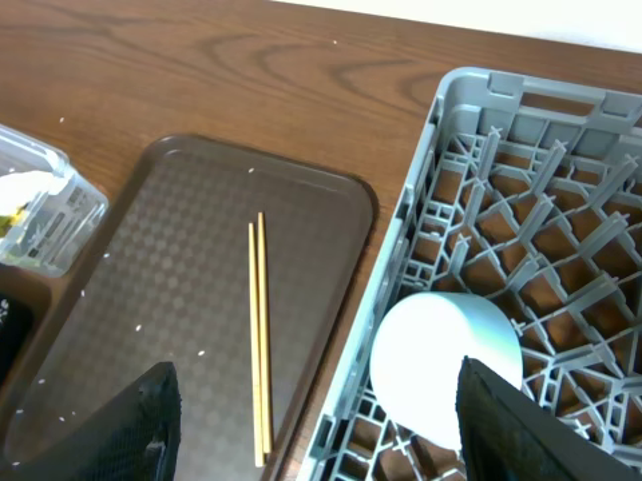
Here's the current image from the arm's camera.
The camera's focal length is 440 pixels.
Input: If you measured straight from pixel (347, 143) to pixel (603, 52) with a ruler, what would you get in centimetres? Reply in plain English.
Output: The vector from pixel (347, 143) to pixel (603, 52) has a length of 30.9 centimeters.
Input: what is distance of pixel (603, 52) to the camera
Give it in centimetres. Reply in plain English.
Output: The camera is separated from pixel (603, 52) by 48.7 centimeters.
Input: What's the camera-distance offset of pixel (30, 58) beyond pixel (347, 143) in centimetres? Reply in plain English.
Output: Depth-wise, pixel (30, 58) exceeds pixel (347, 143) by 16.3 centimeters.
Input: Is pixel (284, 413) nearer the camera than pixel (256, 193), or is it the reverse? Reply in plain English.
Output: Between pixel (284, 413) and pixel (256, 193), the one closer to the camera is pixel (284, 413).
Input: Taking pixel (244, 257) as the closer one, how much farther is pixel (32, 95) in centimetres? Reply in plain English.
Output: Pixel (32, 95) is more remote from the camera than pixel (244, 257) by 16.3 centimeters.
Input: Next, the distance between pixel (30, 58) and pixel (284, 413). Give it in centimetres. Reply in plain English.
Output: The real-world distance between pixel (30, 58) and pixel (284, 413) is approximately 66.5 centimeters.
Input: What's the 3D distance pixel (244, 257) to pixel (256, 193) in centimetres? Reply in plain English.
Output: The 3D distance between pixel (244, 257) and pixel (256, 193) comes to 7.8 centimeters.
